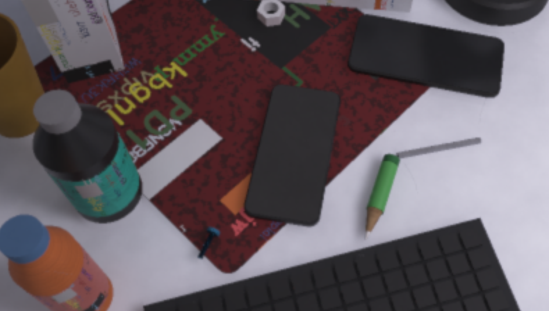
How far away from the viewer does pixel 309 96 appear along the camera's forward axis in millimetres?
637

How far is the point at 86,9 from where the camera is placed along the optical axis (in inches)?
23.04

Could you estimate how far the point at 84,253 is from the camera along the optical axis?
49.4 centimetres

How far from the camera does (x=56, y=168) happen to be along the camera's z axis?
50.2 centimetres

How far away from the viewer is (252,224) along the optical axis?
58.5 cm

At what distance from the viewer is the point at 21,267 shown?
0.450m

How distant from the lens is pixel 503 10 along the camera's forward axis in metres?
0.656
